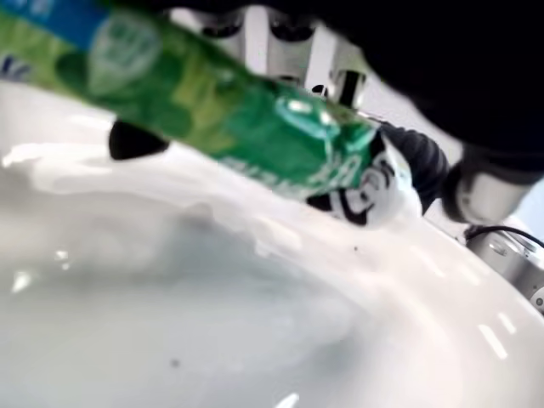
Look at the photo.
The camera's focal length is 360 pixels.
Give me the depth of the surface at (510, 242). (in mm) Tell me briefly.
Approximately 153 mm.
Depth reading at the surface at (438, 166)? (in mm) Tell me briefly.
About 196 mm from the camera.
The surface at (428, 173) is less than 410 mm from camera, true? Yes or no?
yes
What is the Euclidean distance between the surface at (510, 242) and the surface at (438, 166)? (in mm) Tell me briefly.
67 mm
